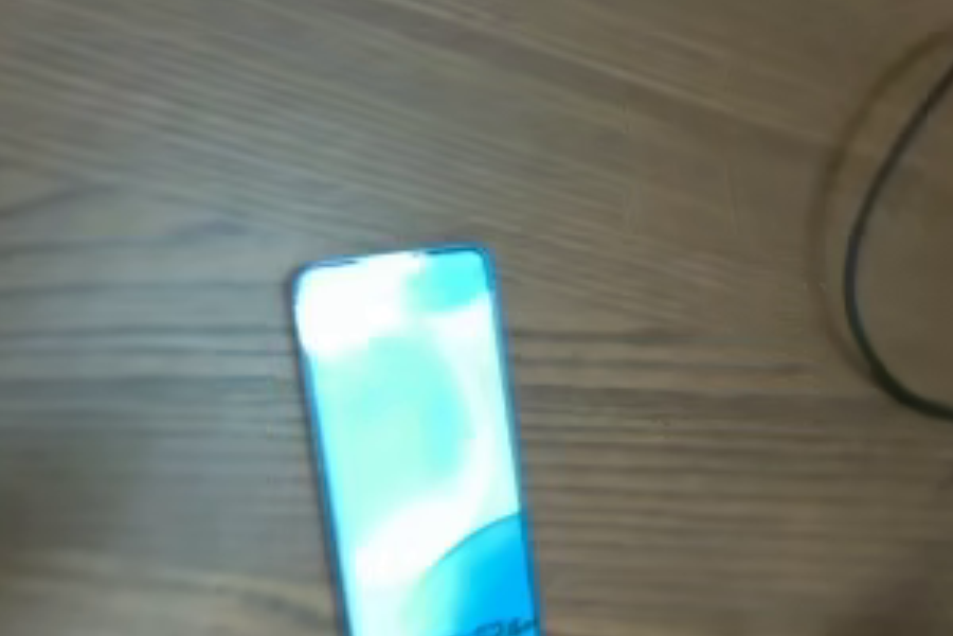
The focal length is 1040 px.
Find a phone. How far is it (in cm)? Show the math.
Pixel: (395, 310)
Edge pixels: (323, 485), (517, 454)
Size in the image = sqrt((517 - 323)^2 + (485 - 454)^2) = 196 px
Actual size: about 7.5 cm
Distance = focal length * actual size / size in the image = 1040 * 7.5 / 196 = 39.8 cm
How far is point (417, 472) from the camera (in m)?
0.37
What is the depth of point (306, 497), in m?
0.37
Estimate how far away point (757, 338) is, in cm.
44.0
